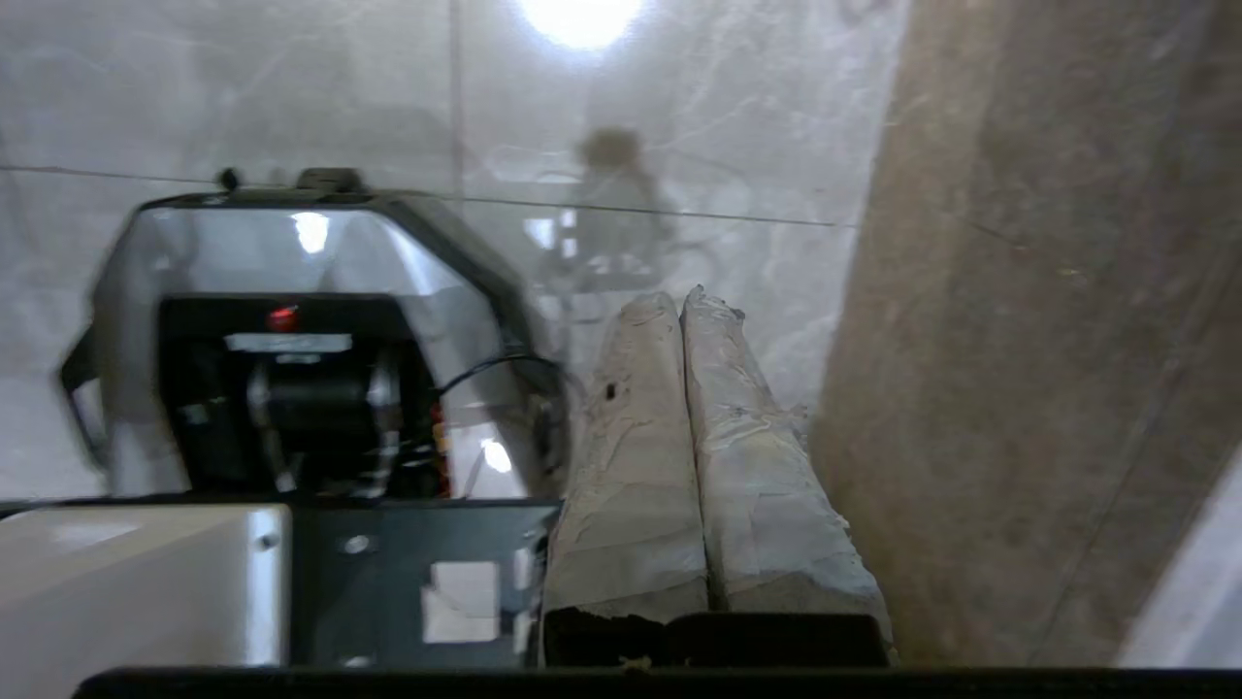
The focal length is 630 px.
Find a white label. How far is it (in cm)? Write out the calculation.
Position in the image: (282, 343)
Opposite edges: (226, 343), (351, 343)
Apparent span = 351 - 226 = 125 px
Actual span ≈ 14.7 cm
Distance = focal length * actual span / apparent span = 630 * 14.7 / 125 = 74.1 cm
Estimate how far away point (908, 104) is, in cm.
76.2
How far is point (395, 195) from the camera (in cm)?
84.1
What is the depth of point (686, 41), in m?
0.777
